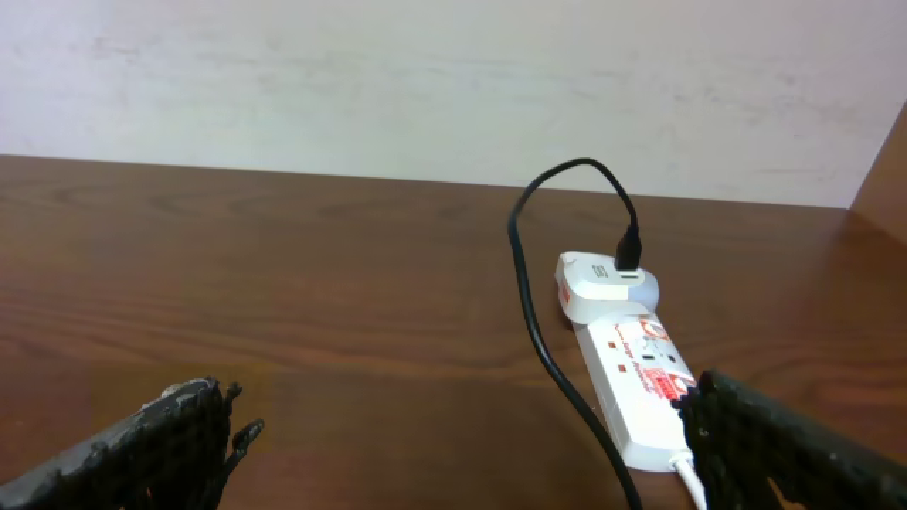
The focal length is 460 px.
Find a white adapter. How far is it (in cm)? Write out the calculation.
Location: (641, 374)
Edge pixels: (594, 254), (676, 470)
Apparent size = √((676 - 594)² + (470 - 254)²) = 231 px
Actual size ≈ 16.0 cm
Depth = focal length × actual size / apparent size = 460 × 16.0 / 231 = 31.9 cm
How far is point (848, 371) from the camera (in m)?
0.361
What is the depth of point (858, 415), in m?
0.323
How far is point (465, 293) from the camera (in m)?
0.416
